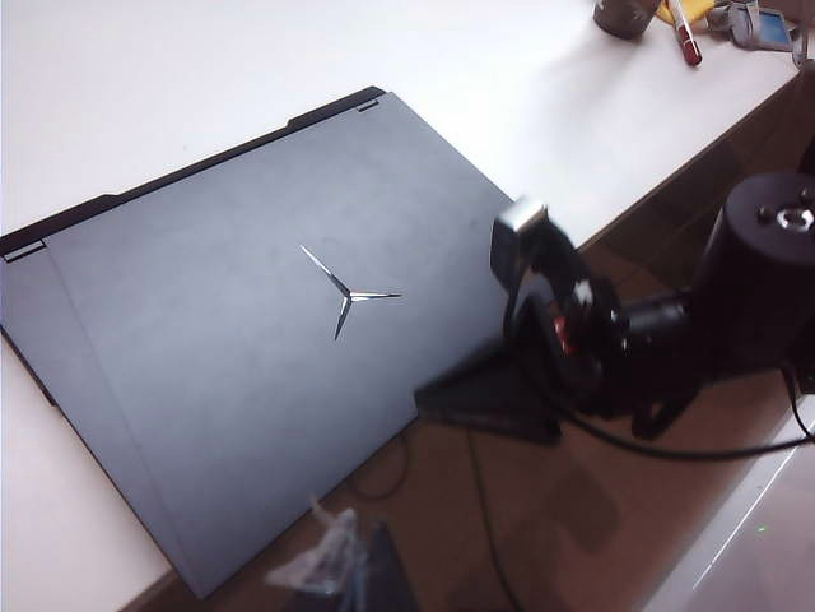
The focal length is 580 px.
With 10 centimetres more along my pointing direction, would I still be short of the small silvery three-pointed emblem near [344, 293]? Return a boolean.

True

Is the small silvery three-pointed emblem near [344, 293] located at the right of the gripper, in this picture? Return a boolean.

False

